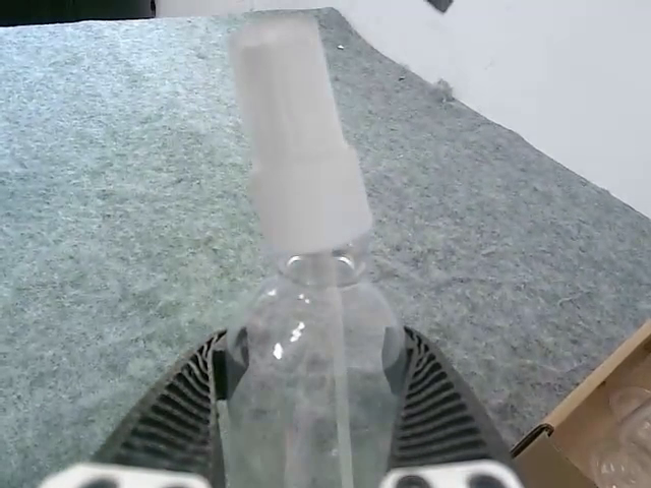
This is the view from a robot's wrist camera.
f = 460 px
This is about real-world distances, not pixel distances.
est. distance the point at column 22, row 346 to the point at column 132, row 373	5.5 centimetres.
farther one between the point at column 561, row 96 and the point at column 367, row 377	The point at column 561, row 96.
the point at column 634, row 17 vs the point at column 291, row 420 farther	The point at column 634, row 17.
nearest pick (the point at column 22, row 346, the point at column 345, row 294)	The point at column 345, row 294.
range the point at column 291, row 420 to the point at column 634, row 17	41.0 centimetres.
